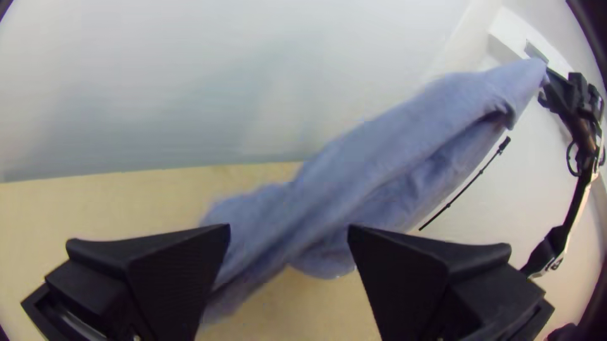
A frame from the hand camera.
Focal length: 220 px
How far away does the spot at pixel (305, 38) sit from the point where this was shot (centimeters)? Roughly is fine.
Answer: Roughly 46 centimeters.
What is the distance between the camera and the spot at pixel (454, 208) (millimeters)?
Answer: Roughly 1383 millimeters.
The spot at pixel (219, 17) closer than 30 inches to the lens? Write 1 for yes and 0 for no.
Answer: 1
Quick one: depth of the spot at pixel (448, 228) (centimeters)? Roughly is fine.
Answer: Roughly 145 centimeters.
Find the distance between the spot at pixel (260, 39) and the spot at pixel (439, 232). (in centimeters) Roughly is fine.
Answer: Roughly 194 centimeters.
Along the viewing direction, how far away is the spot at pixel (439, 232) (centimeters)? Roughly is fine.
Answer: Roughly 152 centimeters.
